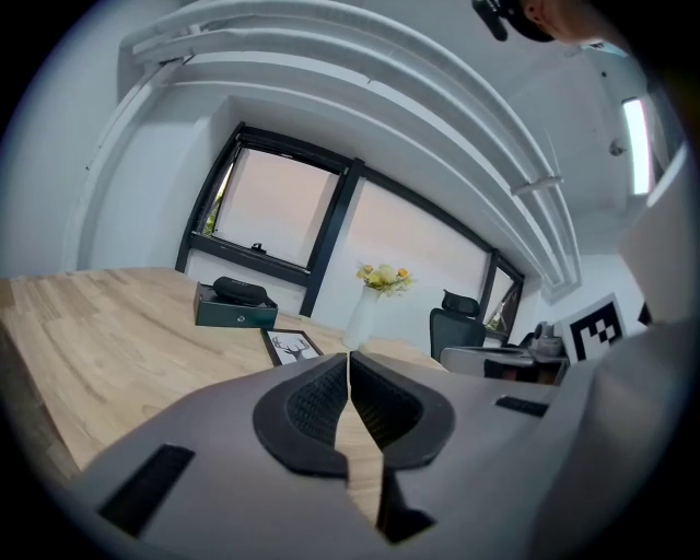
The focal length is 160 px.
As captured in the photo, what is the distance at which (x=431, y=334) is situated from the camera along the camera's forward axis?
929 mm

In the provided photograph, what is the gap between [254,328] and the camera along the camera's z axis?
0.45 metres

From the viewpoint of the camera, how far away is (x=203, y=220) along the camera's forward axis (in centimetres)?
85.1

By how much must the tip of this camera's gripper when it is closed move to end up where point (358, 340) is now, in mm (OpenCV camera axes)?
(26, 172, 450)

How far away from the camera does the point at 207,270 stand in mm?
893

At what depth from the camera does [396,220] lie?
119.4 cm

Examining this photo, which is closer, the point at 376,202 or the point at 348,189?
the point at 348,189

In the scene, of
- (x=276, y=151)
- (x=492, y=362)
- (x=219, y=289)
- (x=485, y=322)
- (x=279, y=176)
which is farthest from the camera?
(x=485, y=322)

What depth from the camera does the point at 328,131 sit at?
0.81m

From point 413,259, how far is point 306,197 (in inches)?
36.89

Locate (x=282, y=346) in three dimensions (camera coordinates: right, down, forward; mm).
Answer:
(-177, 186, 406)

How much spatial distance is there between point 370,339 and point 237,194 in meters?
1.28

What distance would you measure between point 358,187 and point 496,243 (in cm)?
149.6

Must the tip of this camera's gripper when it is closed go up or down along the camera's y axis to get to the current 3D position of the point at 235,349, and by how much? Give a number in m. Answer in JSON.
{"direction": "down", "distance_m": 0.115}

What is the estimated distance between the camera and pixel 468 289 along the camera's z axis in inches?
56.77

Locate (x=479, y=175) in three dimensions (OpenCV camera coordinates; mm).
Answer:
(952, -740, 899)

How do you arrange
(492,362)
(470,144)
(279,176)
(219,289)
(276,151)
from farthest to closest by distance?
1. (279,176)
2. (276,151)
3. (470,144)
4. (219,289)
5. (492,362)

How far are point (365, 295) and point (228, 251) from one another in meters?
0.89

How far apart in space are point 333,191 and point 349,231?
12.36 inches

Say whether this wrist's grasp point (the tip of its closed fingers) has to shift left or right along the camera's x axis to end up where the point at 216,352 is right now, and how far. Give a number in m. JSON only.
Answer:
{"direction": "left", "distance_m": 0.289}

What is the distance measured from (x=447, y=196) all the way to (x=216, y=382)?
1.51 metres

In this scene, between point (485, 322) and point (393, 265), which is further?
point (485, 322)

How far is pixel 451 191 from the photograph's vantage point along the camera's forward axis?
3.267ft

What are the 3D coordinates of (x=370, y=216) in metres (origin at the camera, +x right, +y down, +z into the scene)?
(0.155, -0.442, 1.145)

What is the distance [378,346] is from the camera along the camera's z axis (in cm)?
67.5

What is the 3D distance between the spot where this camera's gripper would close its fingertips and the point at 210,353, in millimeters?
350
